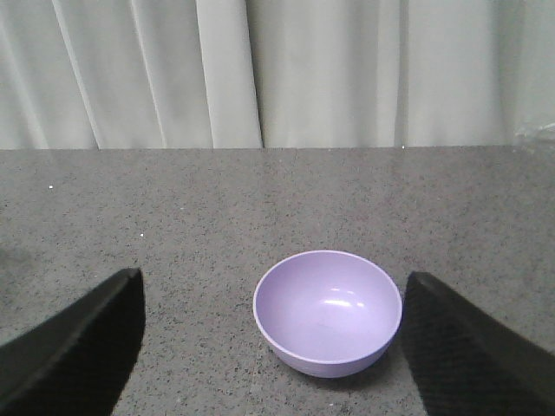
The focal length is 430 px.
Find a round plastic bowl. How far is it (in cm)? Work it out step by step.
Location: (329, 312)
Endpoints: (291, 256), (369, 366)
Size in the image = sqrt((369 - 291)^2 + (366 - 256)^2) = 135 px
True size: about 13.2 cm
Depth = focal length * true size / size in the image = 430 * 13.2 / 135 = 42.0 cm
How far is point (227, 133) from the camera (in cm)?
79.5
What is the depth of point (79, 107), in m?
0.814
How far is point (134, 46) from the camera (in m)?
0.752
